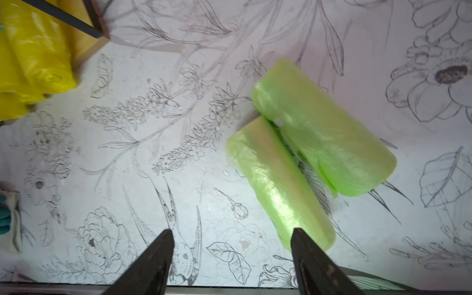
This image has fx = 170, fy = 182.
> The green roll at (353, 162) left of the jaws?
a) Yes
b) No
b
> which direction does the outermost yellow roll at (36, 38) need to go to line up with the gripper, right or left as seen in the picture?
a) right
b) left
a
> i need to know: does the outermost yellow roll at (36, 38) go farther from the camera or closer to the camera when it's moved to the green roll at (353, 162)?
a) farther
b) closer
b
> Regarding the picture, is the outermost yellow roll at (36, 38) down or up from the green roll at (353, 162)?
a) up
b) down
a
